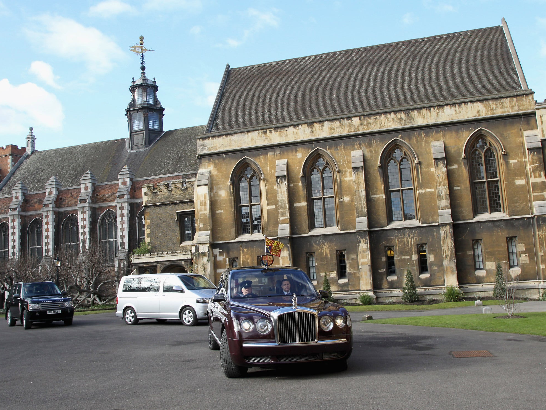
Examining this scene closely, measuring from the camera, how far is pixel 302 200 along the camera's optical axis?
92.6 ft

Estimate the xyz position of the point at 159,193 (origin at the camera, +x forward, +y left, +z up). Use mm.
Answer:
(35132, 7349, 745)

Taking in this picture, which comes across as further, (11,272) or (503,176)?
(11,272)

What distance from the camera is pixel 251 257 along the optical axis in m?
28.8

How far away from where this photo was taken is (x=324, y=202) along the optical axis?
2827 centimetres

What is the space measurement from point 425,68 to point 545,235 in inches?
439

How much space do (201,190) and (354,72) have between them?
11.3m

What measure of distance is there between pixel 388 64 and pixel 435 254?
1180 cm

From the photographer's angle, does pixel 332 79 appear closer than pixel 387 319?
No

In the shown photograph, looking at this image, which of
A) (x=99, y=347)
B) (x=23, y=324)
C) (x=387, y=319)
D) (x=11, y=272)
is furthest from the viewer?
(x=11, y=272)

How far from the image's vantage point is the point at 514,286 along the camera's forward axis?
2177cm

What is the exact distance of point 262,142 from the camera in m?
29.1

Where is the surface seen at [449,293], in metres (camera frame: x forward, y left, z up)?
(24.91, -8.12, -4.06)

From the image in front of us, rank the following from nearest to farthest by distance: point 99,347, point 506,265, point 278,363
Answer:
point 278,363 < point 99,347 < point 506,265

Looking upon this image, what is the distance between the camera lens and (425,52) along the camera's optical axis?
3113 centimetres

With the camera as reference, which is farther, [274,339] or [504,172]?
[504,172]

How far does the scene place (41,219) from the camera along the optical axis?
1860 inches

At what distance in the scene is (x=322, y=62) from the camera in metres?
33.4

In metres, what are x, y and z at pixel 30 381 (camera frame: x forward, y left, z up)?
(9.16, 4.11, -2.99)

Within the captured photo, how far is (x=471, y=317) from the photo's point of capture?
1592 cm

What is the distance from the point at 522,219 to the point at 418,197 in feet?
15.7

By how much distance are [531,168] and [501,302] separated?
900cm

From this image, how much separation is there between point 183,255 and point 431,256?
15.0m
